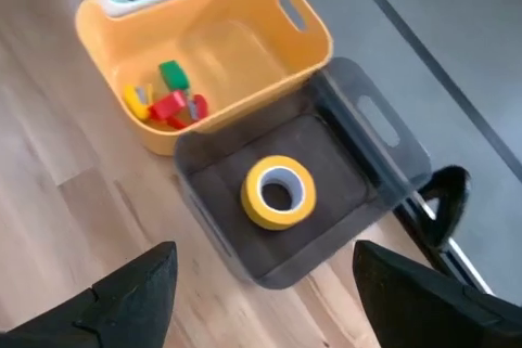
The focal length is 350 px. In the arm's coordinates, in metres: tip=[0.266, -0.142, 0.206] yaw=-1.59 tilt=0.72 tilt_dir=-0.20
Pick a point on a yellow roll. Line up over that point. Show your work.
Yellow roll: at (279, 193)
Where the gripper would land: (209, 296)
Offset right in the image: about 0.060 m
Offset up in the image: about 0.092 m
Image right, in the arm's axes = (cos(yaw), sin(yaw)) = (cos(-1.59), sin(-1.59)) = (-0.019, -1.000)
Image up, in the arm's axes = (-sin(yaw), cos(yaw)) = (1.000, -0.019)
Move = offset right * image right + offset up * image up = 0.060 * (-0.019, -1.000) + 0.092 * (1.000, -0.019) = (0.091, -0.062) m
Target = tip + move = (0.266, -0.142) + (0.091, -0.062) = (0.357, -0.204) m
Length of the move = sqrt(0.091^2 + (-0.062)^2) = 0.110 m
Lined up before the move (within 0.02 m)? 0.110 >= 0.02, so no
